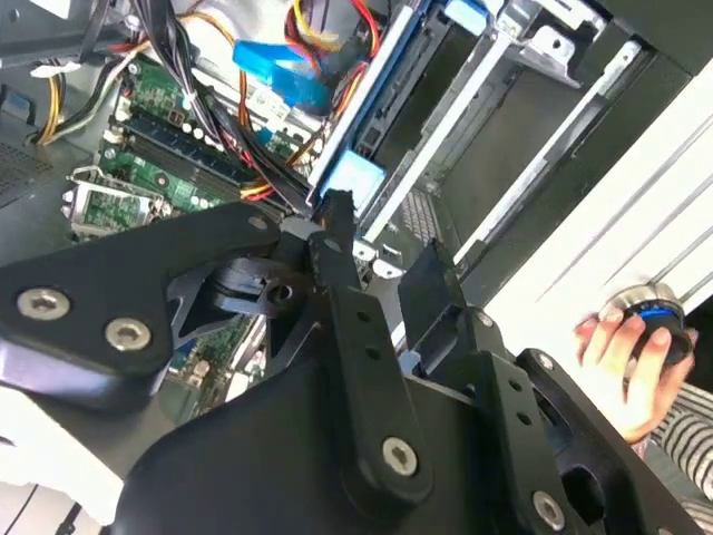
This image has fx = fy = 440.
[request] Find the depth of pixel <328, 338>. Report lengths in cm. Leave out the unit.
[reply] 8.3
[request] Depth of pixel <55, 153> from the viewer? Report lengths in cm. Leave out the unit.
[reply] 33.7
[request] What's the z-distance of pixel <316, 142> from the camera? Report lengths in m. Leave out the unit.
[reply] 0.290
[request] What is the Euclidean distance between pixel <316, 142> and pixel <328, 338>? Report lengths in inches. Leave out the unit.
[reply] 9.0
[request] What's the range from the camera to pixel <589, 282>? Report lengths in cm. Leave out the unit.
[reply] 41.7
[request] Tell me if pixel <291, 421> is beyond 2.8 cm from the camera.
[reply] Yes
